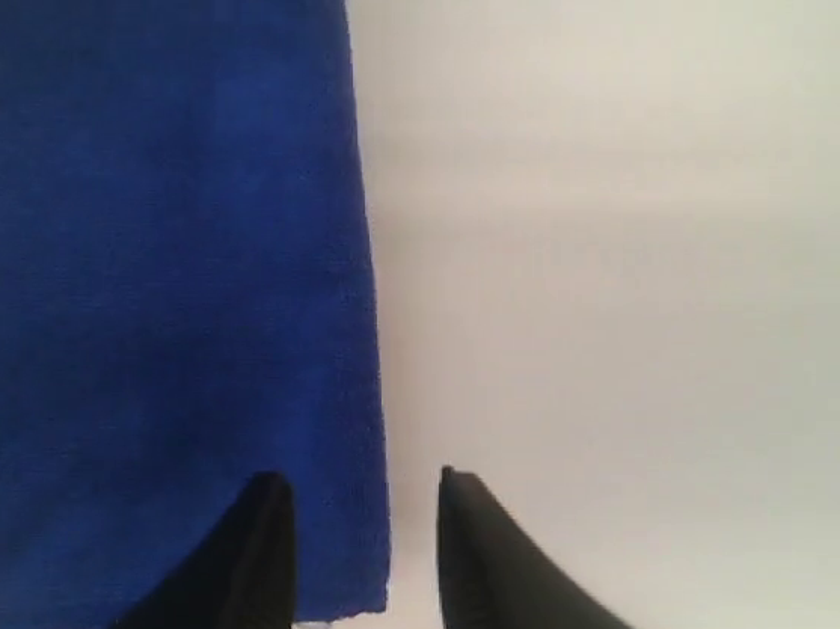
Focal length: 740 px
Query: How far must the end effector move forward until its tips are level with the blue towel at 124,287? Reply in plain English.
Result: The approach depth from the fingertips to the blue towel at 124,287 is about 5.7cm.
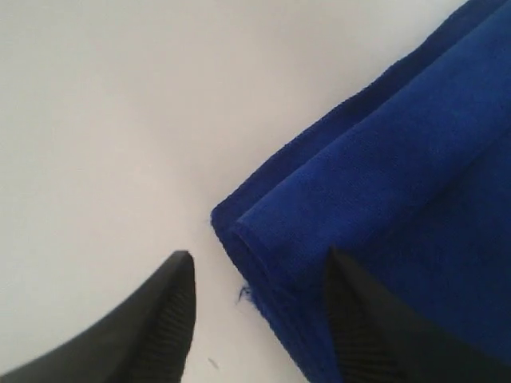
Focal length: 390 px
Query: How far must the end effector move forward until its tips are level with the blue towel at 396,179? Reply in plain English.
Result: The approach depth from the fingertips to the blue towel at 396,179 is about 7.7cm.
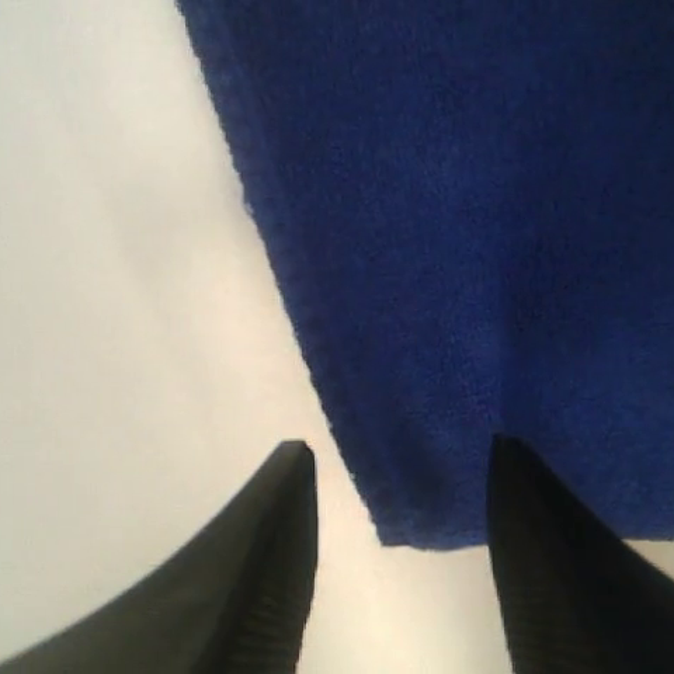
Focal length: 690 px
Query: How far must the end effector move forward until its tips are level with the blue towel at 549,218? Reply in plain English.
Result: The approach depth from the fingertips to the blue towel at 549,218 is about 1.9cm.
